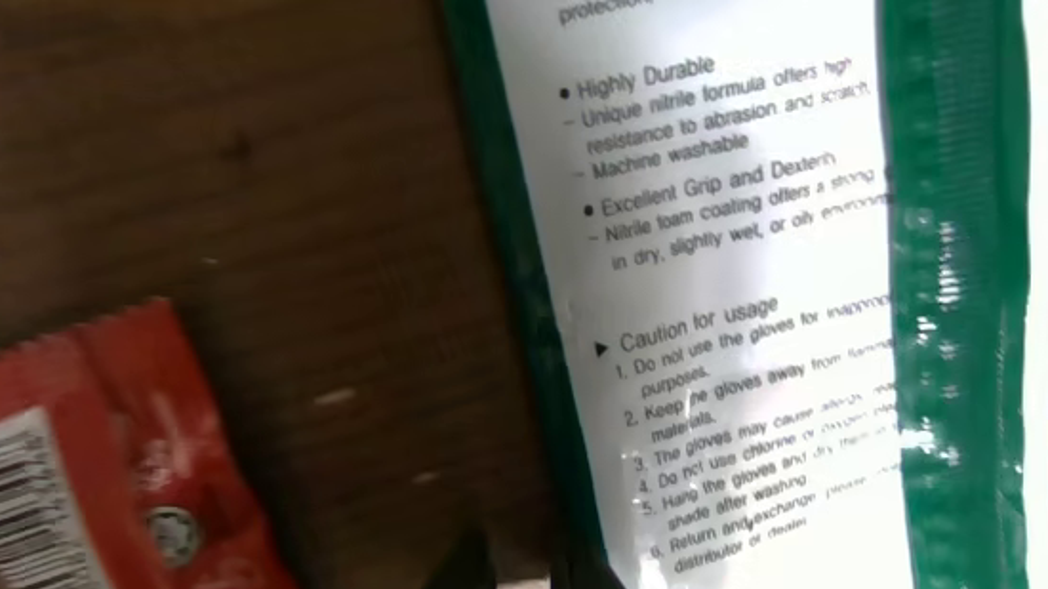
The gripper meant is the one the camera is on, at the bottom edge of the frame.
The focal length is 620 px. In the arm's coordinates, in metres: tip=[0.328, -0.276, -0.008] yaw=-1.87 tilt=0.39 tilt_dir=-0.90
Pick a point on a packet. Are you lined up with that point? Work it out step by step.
Packet: pixel (75, 448)
Going straight down, the gripper lands at: (508, 555)
Gap right in the picture ≈ -0.055 m
Gap up in the picture ≈ 0.023 m
Picture right, in the arm's axes = (cos(yaw), sin(yaw)) = (cos(-1.87), sin(-1.87)) = (-0.295, -0.956)
Picture up, in the arm's axes = (-sin(yaw), cos(yaw)) = (0.956, -0.295)
Move = gap right · picture right + gap up · picture up = -0.055 · (-0.295, -0.956) + 0.023 · (0.956, -0.295) = (0.038, 0.046) m
Target = tip + move = (0.328, -0.276) + (0.038, 0.046) = (0.366, -0.230) m
Length of the move = √(0.038² + 0.046²) = 0.060 m
Lined up (within 0.02 m)? 0.060 ≥ 0.02, so no
